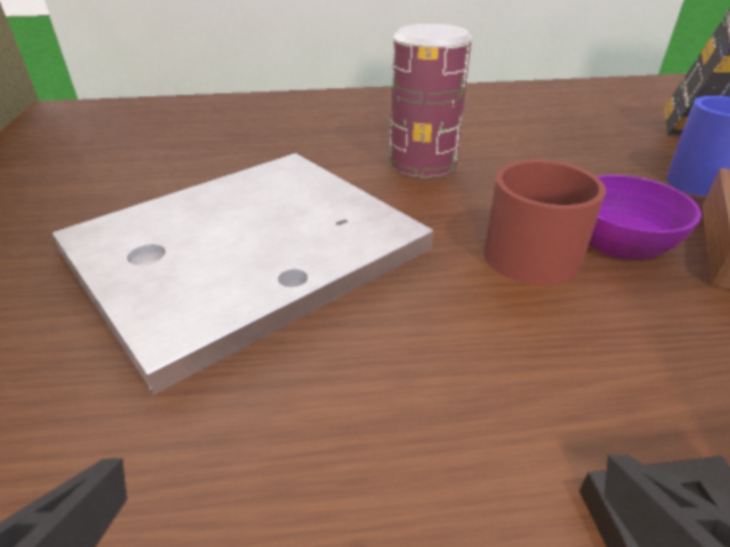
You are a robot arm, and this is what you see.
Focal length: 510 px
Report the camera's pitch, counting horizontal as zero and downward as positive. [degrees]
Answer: 37
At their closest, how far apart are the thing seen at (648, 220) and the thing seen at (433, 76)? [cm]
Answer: 11.9
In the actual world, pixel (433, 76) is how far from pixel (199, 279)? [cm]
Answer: 25.2
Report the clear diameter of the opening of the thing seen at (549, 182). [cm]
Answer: 6.3
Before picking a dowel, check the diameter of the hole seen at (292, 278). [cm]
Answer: 2.0
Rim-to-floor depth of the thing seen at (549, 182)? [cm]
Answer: 5.5
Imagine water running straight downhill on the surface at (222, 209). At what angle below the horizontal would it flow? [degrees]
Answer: 0
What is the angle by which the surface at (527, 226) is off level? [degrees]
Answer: 90
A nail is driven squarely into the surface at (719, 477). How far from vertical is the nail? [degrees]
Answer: 0
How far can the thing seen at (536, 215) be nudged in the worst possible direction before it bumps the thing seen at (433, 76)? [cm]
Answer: 10.2
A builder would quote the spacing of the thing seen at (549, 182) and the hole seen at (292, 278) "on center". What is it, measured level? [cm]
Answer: 17.8
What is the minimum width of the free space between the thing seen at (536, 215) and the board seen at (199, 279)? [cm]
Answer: 3.9
